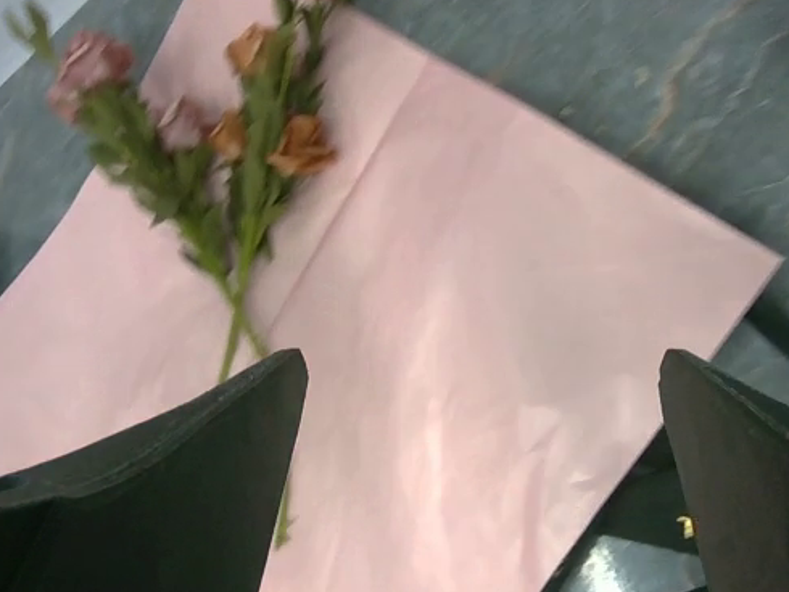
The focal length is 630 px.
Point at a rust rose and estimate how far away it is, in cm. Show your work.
Location: (305, 153)
Edges: (292, 174), (320, 123)
Span in pixels = √((320 − 292)² + (174 − 123)²) = 58 px
True span ≈ 4.2 cm
Depth = focal length × true span ÷ span in pixels = 630 × 4.2 ÷ 58 = 45.6 cm
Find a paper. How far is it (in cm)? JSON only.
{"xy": [483, 283], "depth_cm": 37.4}
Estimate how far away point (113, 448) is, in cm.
8.9
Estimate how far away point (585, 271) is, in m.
0.343
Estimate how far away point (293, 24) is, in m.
0.425
